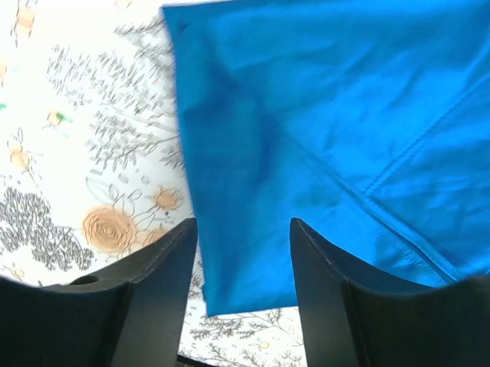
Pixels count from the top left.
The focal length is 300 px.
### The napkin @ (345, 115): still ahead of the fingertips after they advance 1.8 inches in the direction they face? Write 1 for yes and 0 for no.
1

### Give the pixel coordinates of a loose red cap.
I can't find the loose red cap in this picture.

